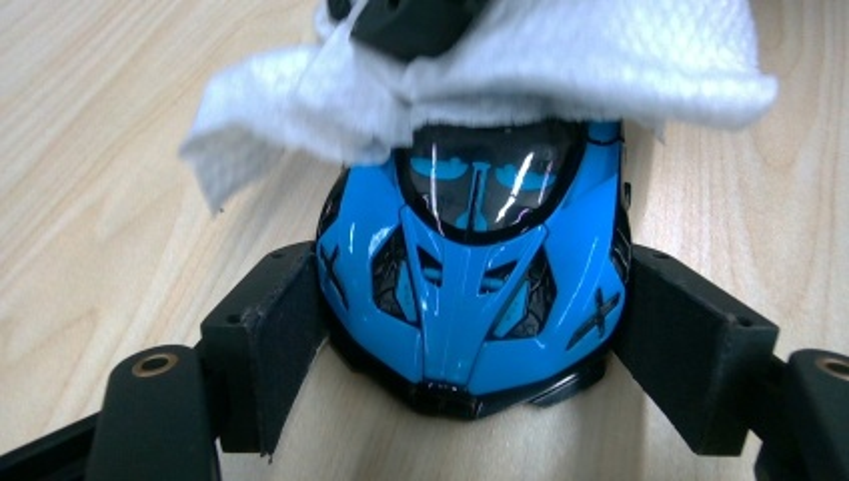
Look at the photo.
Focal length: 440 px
Q1. What would the coordinates of the white wipe be in the camera's reference frame (x right, y down, z forward), in centimetres?
A1. (4.1, -3.3, 8.0)

Q2. From the gripper camera's point of view, where exactly is the blue toy car? Please answer with x, y, z in centimetres using the axes x right, y down, z forward.
A2. (0.9, 0.1, 8.3)

